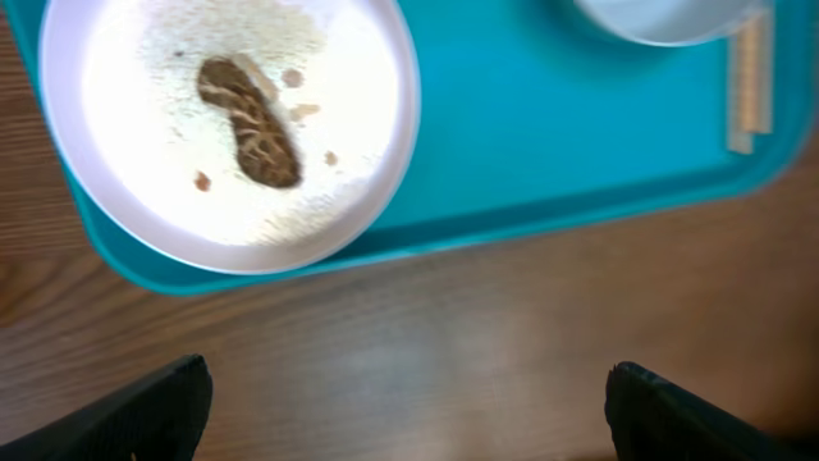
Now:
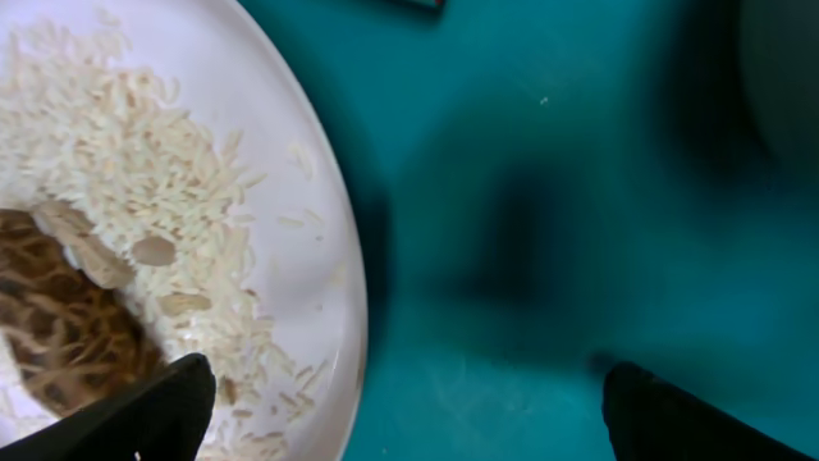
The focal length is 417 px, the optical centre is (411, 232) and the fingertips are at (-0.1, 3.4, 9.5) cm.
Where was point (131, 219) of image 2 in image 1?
[280, 61]
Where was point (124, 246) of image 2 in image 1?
[276, 76]
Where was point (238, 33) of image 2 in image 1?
out of view
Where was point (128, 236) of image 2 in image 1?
[278, 71]
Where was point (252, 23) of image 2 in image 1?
out of view
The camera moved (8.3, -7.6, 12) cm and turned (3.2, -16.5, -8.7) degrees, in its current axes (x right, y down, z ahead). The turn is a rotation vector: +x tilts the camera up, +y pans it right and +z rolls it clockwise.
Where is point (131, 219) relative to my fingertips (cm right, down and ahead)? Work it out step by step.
Same point in image 1: (280, 61)
Lens distortion: small
Without the rotation = (280, 61) rotated by (-3.2, 16.5, 8.7) degrees = (429, 86)
Shift in x = 429 − 131 = 298 px
Pixels from centre = 429 − 411 = 18 px
Depth = (focal length × move right − pixels from centre × move ahead) ÷ shift = (417 × 8.3 − 18 × 12) ÷ 298 = (3461.1 − 216) ÷ 298 = 3245.1 ÷ 298 = 10.9 cm
Right of the camera = (x − centre x) × depth ÷ focal length = (131 − 411) × 10.9 ÷ 417 = -7.3 cm
Down from the camera = (y − centre y) × depth ÷ focal length = (219 − 232) × 10.9 ÷ 417 = -0.3 cm
From the fingertips = (right, down, depth) − fingertips = (-7.3, -0.3, 10.9) − (-0.1, 3.4, 9.5) = (-7.2, -3.7, 1.4) cm
Would closing now pinch that exact spot? no
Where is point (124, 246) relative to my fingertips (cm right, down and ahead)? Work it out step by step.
Same point in image 1: (276, 76)
Lens distortion: small
Without the rotation = (276, 76) rotated by (-3.2, 16.5, 8.7) degrees = (423, 99)
Shift in x = 423 − 124 = 299 px
Pixels from centre = 423 − 411 = 12 px
Depth = (focal length × move right − pixels from centre × move ahead) ÷ shift = (417 × 8.3 − 12 × 12) ÷ 299 = (3461.1 − 144) ÷ 299 = 3317.1 ÷ 299 = 11.1 cm
Right of the camera = (x − centre x) × depth ÷ focal length = (124 − 411) × 11.1 ÷ 417 = -7.6 cm
Down from the camera = (y − centre y) × depth ÷ focal length = (246 − 232) × 11.1 ÷ 417 = 0.4 cm
From the fingertips = (right, down, depth) − fingertips = (-7.6, 0.4, 11.1) − (-0.1, 3.4, 9.5) = (-7.5, -3.0, 1.6) cm
Would closing now pinch that exact spot? no
